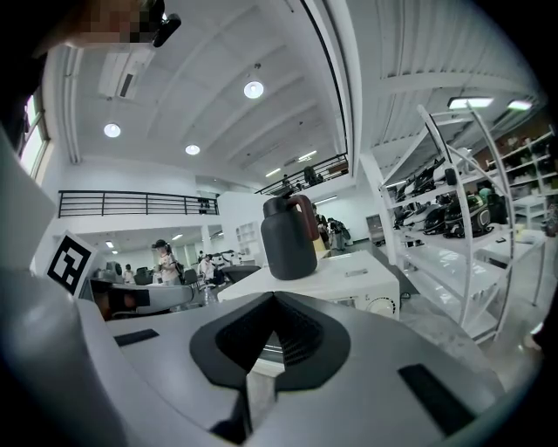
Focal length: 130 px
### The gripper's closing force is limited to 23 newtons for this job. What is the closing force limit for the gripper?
23 newtons

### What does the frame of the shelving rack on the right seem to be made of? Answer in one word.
Metal

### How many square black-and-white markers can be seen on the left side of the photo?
There is one square black-and-white marker on the left.

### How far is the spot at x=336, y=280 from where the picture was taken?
About 0.24 meters

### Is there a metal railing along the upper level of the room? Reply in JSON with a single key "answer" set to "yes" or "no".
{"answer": "yes"}

